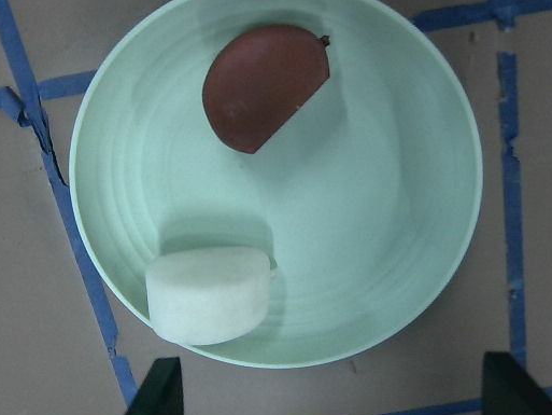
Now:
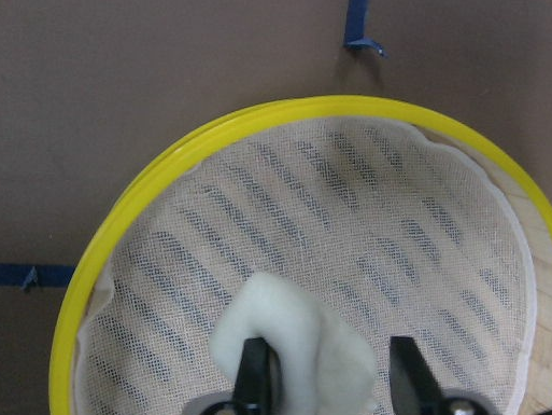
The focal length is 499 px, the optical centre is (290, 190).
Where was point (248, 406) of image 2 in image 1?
on the gripper
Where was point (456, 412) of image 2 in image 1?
on the gripper
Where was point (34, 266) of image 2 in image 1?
out of view
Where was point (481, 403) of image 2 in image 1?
on the gripper
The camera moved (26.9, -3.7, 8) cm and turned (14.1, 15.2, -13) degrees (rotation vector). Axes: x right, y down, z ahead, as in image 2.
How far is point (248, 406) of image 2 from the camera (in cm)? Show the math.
Same point in image 1: it moves with the camera, so can't triangulate
Estimated depth ≈ 11.8 cm
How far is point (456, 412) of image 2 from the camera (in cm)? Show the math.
Same point in image 1: it moves with the camera, so can't triangulate
Estimated depth ≈ 11.1 cm
